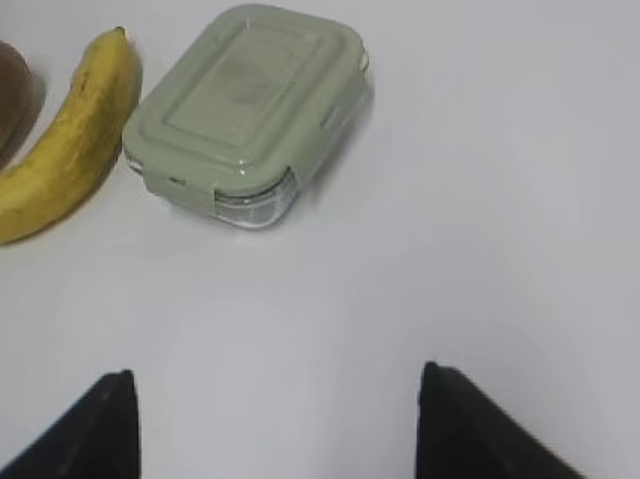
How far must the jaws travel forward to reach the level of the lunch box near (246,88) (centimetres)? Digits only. 31.2
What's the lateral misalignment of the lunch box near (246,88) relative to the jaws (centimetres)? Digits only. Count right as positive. -1.1
